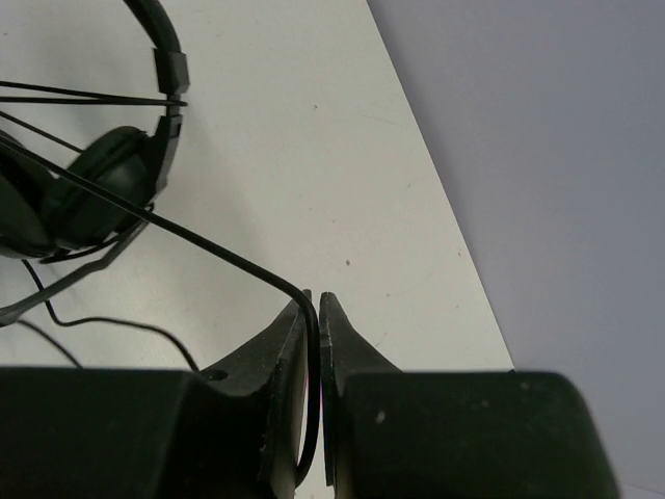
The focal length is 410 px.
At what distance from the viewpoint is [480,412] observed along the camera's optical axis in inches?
1.31

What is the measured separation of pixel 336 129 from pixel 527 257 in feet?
1.053

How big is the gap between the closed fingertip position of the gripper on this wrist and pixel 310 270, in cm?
34.1

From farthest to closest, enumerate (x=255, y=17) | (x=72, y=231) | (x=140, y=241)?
(x=255, y=17) > (x=140, y=241) > (x=72, y=231)

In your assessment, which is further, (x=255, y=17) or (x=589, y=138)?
(x=255, y=17)

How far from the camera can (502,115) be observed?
524mm

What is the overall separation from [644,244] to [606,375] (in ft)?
0.651

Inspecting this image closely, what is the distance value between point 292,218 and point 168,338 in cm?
19.2

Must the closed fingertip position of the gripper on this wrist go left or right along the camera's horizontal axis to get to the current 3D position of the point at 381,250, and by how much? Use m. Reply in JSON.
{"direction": "right", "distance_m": 0.072}

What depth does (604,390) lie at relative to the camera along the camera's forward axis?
555mm

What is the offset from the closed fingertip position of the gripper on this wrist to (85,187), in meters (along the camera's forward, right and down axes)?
(0.099, -0.146, -0.058)

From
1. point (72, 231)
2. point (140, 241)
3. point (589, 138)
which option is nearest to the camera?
point (72, 231)

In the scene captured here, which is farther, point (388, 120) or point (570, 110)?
point (388, 120)

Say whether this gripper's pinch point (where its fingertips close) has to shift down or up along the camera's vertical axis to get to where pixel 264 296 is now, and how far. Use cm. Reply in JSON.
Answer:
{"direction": "down", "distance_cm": 2.9}

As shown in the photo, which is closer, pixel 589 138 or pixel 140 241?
pixel 140 241

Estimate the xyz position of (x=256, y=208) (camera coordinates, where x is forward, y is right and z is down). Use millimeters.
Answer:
(467, -88, -54)

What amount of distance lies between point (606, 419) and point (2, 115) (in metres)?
0.794

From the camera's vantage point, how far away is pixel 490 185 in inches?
22.60

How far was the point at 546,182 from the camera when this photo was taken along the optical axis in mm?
513

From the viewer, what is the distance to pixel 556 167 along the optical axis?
1.627 feet

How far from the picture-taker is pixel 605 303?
51.0 centimetres

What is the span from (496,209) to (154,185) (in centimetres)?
46.9

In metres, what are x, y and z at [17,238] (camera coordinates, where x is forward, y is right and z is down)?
(0.250, -0.197, -0.011)

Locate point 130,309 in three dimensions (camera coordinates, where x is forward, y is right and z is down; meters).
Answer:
(0.385, -0.193, 0.051)

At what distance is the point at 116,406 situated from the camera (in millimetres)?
33

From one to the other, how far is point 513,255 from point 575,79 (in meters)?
0.240

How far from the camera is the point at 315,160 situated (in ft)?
1.700
